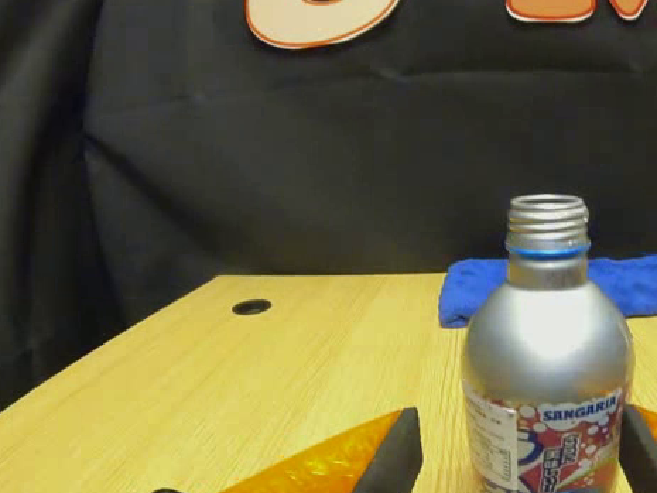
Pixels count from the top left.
Of the spot at (578, 478) and the spot at (308, 413), the shallower in depth is the spot at (578, 478).
The spot at (250, 212) appears at a camera distance of 68.6 centimeters.
Straight-line distance, the spot at (308, 413) to the spot at (177, 325): 27.2 centimeters.
The camera is separated from the spot at (235, 136) by 65.0 centimeters.
Between the spot at (177, 325) and the spot at (492, 441), the lens is nearest to the spot at (492, 441).
